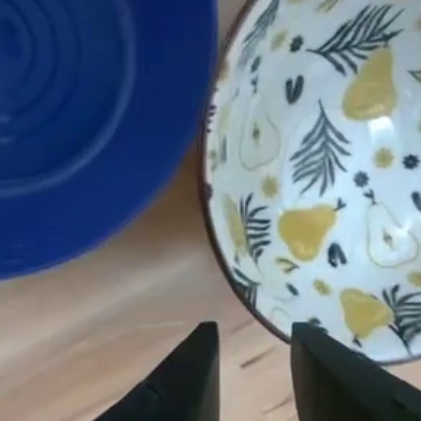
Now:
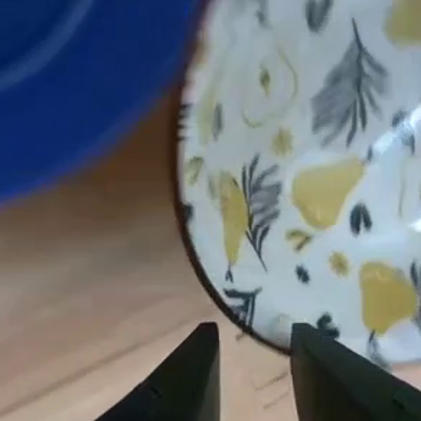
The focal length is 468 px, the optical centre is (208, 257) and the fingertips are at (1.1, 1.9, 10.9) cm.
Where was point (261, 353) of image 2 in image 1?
[268, 379]
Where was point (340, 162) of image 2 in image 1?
[316, 209]
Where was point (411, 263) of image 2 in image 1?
[382, 290]
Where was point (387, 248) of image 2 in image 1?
[361, 279]
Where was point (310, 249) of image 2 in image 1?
[297, 274]
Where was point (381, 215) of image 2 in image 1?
[353, 253]
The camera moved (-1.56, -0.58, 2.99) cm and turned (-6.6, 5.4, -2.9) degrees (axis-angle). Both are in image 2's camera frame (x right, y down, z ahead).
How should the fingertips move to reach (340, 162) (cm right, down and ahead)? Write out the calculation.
Match in image 1: (316, 209)
Lens distortion: small
Without the rotation = (316, 209) rotated by (6.6, -5.4, 2.9) degrees = (276, 159)
Parallax in x = 276 - 340 = -64 px
Pixels from centre = 276 - 208 = 68 px
Depth = (focal length * move right - pixels from centre * move ahead) / parallax = (468 * (-1.56) - 68 * 2.99) / (-64) = (-730.08 - 203.32) / (-64) = -933.4 / (-64) = 14.6 cm
Right of the camera = (x - centre x) * depth / focal length = (340 - 208) * 14.6 / 468 = 4.1 cm
Down from the camera = (y - centre y) * depth / focal length = (162 - 257) * 14.6 / 468 = -3.0 cm
From the fingertips = (right, down, depth) - fingertips = (4.1, -3.0, 14.6) - (1.1, 1.9, 10.9) = (3.0, -4.9, 3.7) cm
Between the fingers? no
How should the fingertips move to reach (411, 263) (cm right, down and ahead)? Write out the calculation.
Match in image 1: (382, 290)
Lens distortion: small
Without the rotation = (382, 290) rotated by (6.6, -5.4, 2.9) degrees = (333, 243)
Parallax in x = 333 - 411 = -78 px
Pixels from centre = 333 - 208 = 125 px
Depth = (focal length * move right - pixels from centre * move ahead) / parallax = (468 * (-1.56) - 125 * 2.99) / (-78) = (-730.08 - 373.75) / (-78) = -1103.83 / (-78) = 14.2 cm
Right of the camera = (x - centre x) * depth / focal length = (411 - 208) * 14.2 / 468 = 6.2 cm
Down from the camera = (y - centre y) * depth / focal length = (263 - 257) * 14.2 / 468 = 0.2 cm
From the fingertips = (right, down, depth) - fingertips = (6.2, 0.2, 14.2) - (1.1, 1.9, 10.9) = (5.1, -1.7, 3.3) cm
Between the fingers? no
